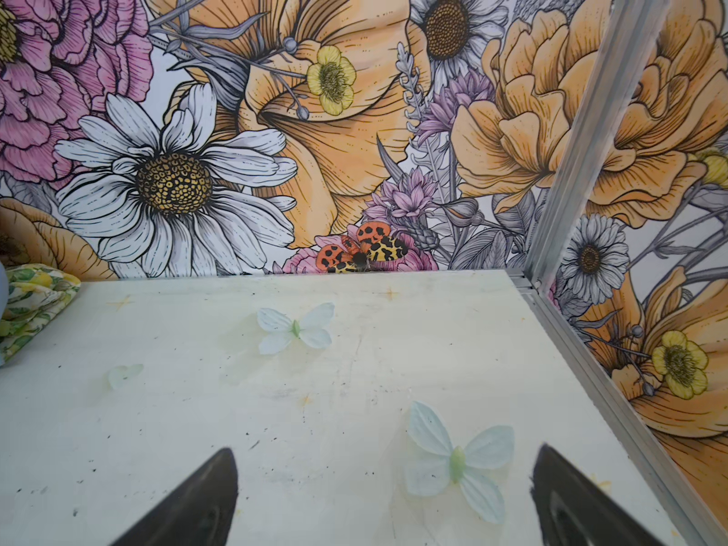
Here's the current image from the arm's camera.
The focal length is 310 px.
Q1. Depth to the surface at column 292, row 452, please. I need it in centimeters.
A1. About 28.0cm

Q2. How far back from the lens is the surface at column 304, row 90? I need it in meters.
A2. About 0.393m

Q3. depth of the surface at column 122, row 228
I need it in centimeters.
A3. About 48.3cm

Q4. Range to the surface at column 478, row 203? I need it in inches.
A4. About 18.7in

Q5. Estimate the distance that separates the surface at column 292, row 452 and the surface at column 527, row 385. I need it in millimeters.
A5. About 257mm

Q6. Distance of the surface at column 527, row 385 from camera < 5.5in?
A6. Nope

